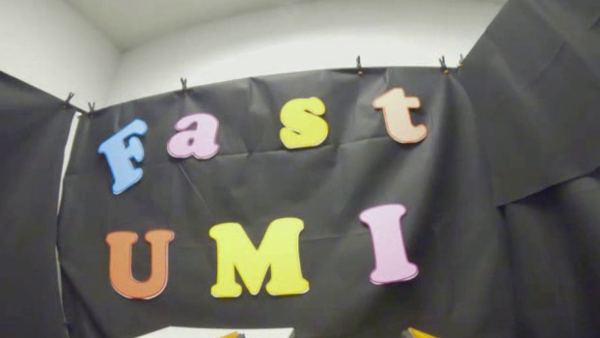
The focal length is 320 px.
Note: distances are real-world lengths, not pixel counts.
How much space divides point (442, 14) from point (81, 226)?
2.79m

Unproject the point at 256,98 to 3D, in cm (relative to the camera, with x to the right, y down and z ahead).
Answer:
(-19.6, -36.5, 135.7)

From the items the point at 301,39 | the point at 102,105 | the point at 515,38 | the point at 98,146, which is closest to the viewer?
the point at 515,38

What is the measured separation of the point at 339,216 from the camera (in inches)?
43.97

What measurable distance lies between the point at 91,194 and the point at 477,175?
1674mm

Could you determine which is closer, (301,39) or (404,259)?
(404,259)

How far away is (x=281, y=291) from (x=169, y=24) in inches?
100.04

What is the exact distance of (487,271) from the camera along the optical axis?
0.94 metres

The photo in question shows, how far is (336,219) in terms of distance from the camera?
43.88 inches

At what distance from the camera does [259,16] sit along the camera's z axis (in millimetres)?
2161

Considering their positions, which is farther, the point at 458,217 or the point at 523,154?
the point at 458,217

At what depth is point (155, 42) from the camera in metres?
2.29

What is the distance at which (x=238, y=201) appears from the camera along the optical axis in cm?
117.8

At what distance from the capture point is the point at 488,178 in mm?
1071

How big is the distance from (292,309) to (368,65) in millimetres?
1261

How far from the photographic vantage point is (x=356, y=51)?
1861 mm

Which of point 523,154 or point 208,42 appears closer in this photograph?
point 523,154

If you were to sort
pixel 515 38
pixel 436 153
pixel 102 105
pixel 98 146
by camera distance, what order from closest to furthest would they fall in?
pixel 515 38, pixel 436 153, pixel 98 146, pixel 102 105

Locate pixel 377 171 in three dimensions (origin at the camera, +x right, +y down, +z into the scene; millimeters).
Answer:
(296, 6, 1162)

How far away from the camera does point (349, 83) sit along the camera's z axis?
1.36 meters

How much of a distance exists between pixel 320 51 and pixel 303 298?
165.4cm

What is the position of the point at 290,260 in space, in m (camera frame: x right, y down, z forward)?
(-0.034, 0.369, 1.066)

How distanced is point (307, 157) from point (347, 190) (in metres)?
0.22
